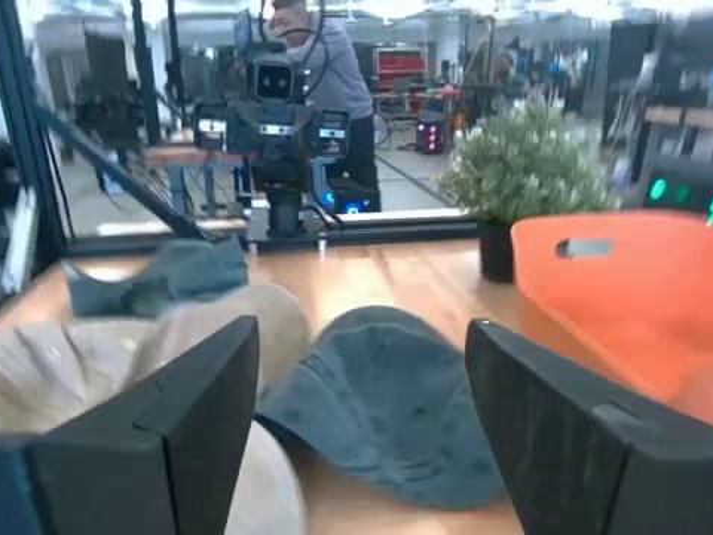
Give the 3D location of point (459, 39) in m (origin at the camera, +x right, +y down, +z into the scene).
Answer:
(1.005, -2.247, 4.830)

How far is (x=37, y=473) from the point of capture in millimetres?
33

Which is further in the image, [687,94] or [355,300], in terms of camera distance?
[687,94]

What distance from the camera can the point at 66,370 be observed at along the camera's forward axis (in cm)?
36.1

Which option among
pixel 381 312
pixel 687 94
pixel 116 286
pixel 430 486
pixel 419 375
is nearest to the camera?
pixel 430 486

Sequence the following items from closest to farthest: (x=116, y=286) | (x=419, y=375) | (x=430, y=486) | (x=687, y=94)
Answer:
1. (x=430, y=486)
2. (x=419, y=375)
3. (x=116, y=286)
4. (x=687, y=94)

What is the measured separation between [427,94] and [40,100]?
4.768 meters

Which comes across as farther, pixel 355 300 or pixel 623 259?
pixel 355 300

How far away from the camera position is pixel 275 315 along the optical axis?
45.9 cm

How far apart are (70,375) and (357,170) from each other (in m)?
3.097

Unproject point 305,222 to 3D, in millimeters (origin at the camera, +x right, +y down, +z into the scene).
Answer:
(-85, -73, 779)

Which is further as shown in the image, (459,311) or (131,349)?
(459,311)

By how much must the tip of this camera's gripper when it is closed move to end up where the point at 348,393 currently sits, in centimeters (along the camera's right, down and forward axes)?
(-0.9, 6.4, 20.9)

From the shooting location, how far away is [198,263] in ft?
1.908

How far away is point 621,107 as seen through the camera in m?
4.414

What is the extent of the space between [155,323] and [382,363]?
0.196 metres

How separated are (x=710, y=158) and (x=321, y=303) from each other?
3845 millimetres

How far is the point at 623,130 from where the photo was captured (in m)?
4.392

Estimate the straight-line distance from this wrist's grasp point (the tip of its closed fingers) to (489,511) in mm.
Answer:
237

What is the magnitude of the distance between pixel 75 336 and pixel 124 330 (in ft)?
0.131

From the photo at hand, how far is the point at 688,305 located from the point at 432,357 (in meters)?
0.272

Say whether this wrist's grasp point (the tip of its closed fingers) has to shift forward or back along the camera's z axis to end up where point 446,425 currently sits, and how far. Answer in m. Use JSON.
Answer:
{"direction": "forward", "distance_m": 0.219}

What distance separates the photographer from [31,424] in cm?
33.6

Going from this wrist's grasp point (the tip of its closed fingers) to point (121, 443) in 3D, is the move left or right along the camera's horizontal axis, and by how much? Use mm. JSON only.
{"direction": "left", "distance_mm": 29}

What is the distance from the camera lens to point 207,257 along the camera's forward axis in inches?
22.84

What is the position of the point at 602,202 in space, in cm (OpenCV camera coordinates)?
(27.0, -7.1, 55.2)

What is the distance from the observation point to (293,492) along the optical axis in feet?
0.920
